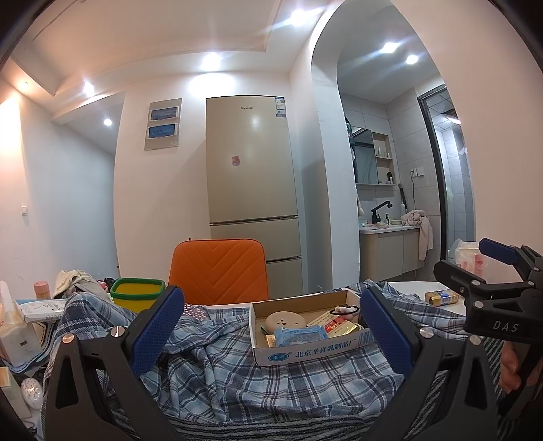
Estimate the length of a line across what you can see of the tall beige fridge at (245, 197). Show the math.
Physical size ≈ 52.1 cm
Edge pixels: (207, 200), (296, 194)
Size in pixels = √((296 − 207)² + (200 − 194)²) = 89 px
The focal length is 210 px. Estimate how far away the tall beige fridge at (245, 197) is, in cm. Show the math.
Distance from the camera = focal length × physical size ÷ size in pixels = 210 × 52.1 ÷ 89 = 122.9 cm
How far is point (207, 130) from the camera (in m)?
1.12
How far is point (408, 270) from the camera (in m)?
1.54
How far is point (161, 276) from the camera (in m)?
1.54
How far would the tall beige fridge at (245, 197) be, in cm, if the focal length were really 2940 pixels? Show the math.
Distance from the camera = focal length × physical size ÷ size in pixels = 2940 × 52.1 ÷ 89 = 1721.1 cm
